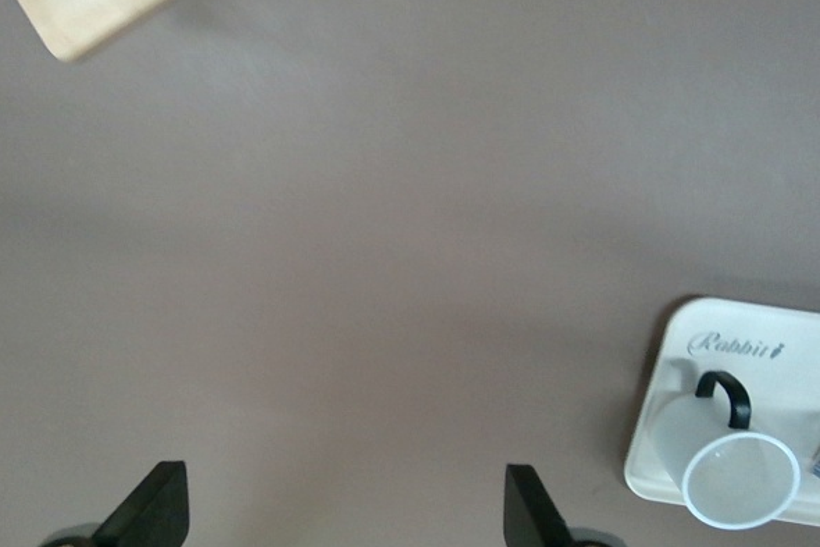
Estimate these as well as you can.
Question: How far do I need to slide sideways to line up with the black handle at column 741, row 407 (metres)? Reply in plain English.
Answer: The lateral move that lines the hand up with the black handle at column 741, row 407 is 0.315 metres right.

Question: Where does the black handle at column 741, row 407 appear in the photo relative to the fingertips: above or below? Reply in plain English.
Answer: In the photo, the black handle at column 741, row 407 is above the fingertips.

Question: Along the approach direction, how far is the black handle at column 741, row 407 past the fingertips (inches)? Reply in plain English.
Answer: The along-axis distance from the fingertips to the black handle at column 741, row 407 works out to 11.1 inches.

